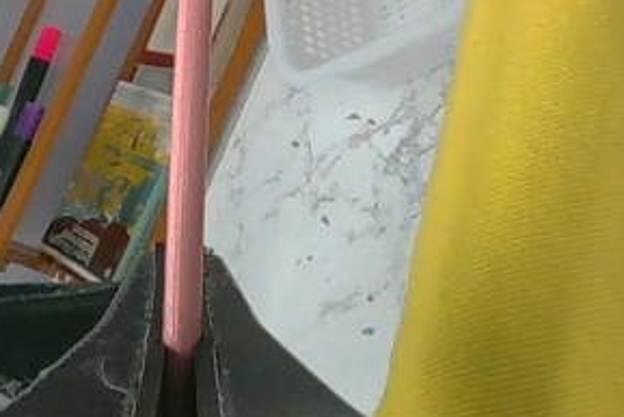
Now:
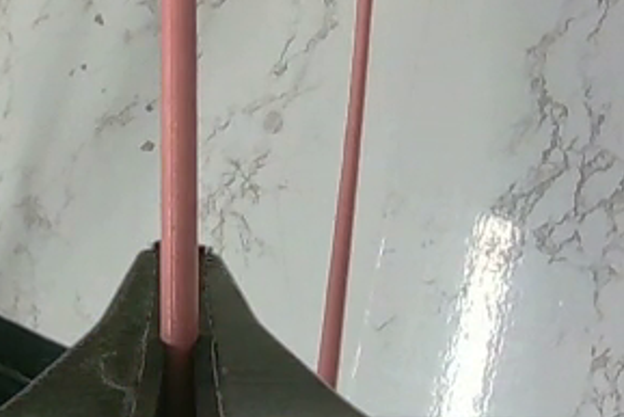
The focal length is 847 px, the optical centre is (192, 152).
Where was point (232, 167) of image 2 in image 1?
hidden
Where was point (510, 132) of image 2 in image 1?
out of view
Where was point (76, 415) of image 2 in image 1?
on the gripper
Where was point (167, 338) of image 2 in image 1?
on the gripper
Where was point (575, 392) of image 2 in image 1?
out of view
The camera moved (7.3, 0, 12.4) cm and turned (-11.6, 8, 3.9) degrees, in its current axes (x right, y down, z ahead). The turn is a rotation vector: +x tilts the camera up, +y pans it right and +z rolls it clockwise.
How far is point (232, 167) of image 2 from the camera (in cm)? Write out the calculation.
Same point in image 1: hidden, so can't triangulate
Depth ≈ 49.4 cm
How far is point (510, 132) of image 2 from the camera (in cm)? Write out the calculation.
Same point in image 1: out of view, so can't triangulate
Depth ≈ 39.8 cm
